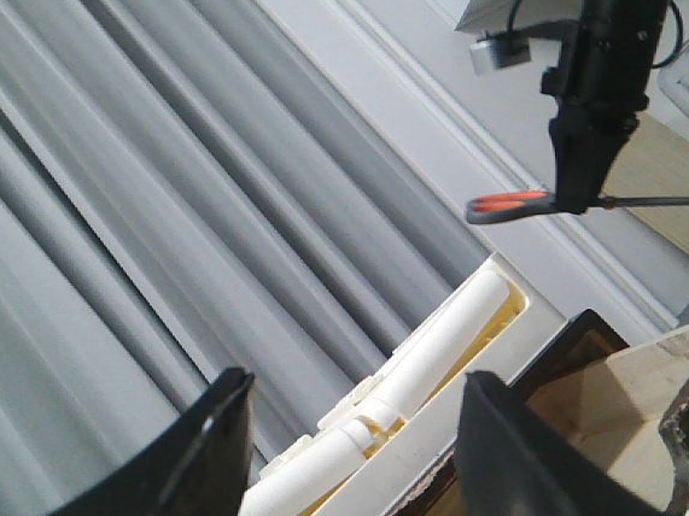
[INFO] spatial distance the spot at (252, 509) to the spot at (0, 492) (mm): 585
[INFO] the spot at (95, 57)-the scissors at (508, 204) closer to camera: scissors at (508, 204)
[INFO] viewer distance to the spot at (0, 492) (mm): 754
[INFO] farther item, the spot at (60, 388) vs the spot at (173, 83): spot at (173, 83)
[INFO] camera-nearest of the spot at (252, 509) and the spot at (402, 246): spot at (252, 509)
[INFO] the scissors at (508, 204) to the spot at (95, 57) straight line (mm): 874
